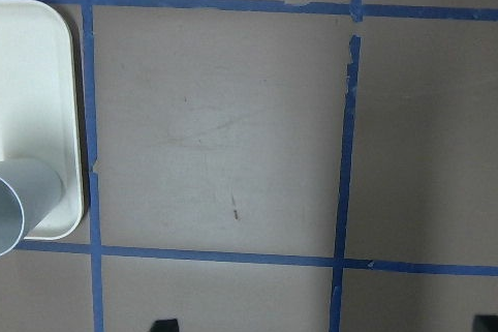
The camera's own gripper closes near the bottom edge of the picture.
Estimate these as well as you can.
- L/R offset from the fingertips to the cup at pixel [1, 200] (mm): 278 to the left
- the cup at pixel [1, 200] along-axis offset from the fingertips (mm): 281
